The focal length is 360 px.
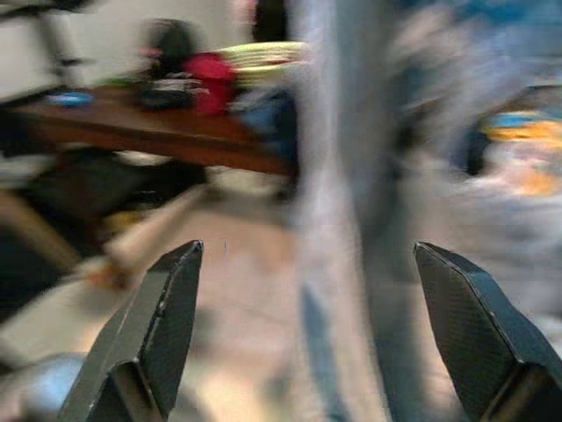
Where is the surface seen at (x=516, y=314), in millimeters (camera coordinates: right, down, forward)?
(50, 23, 75)

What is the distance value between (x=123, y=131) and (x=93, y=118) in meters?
0.101

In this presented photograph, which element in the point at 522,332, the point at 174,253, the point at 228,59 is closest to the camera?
the point at 522,332

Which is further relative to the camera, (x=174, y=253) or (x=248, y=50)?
(x=248, y=50)

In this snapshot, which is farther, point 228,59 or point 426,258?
point 228,59

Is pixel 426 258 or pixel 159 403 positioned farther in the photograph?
pixel 426 258

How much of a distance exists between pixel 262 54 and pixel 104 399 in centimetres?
82.1

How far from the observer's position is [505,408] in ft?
0.228

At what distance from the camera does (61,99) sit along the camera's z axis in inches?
34.87

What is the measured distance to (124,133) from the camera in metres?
0.804

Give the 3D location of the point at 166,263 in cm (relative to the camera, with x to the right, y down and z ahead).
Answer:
(-2.9, 1.5, 9.1)

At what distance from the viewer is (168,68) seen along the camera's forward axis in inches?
33.34

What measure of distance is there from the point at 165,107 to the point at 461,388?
86.4cm

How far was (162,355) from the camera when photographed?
75 millimetres

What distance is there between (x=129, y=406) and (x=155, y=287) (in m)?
0.024

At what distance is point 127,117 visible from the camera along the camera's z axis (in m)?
0.827

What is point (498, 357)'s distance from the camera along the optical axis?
72 mm

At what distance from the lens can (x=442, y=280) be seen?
0.093 meters

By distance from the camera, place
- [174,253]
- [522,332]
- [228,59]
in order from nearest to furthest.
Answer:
[522,332] < [174,253] < [228,59]

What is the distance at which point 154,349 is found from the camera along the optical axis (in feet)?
0.233

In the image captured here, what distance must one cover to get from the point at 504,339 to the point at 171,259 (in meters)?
0.079

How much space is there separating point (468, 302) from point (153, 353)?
71mm

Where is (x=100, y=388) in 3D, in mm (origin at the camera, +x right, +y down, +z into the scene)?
(-31, 32, 60)
